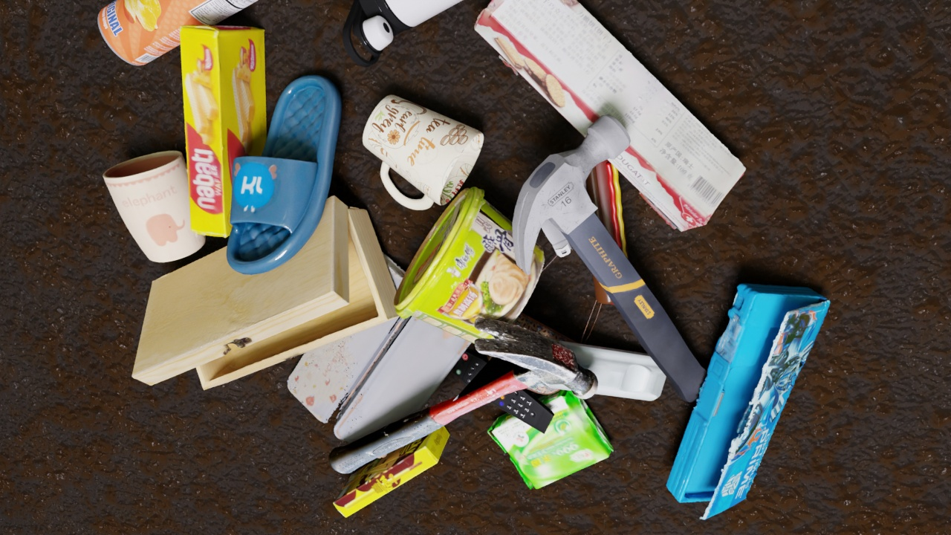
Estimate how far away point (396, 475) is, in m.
0.794
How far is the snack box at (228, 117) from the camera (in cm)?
68.9
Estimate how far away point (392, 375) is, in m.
0.744
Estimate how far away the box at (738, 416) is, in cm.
67.9
